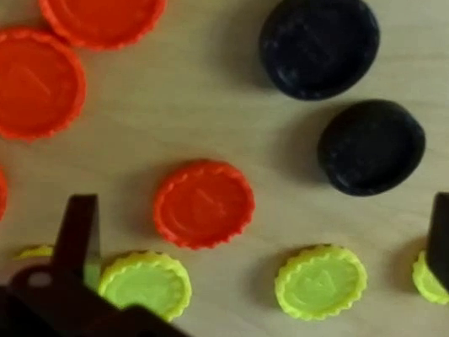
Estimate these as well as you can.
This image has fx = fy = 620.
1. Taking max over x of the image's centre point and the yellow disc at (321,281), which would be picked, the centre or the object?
the object
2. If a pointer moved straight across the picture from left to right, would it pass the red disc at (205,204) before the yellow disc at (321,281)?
yes
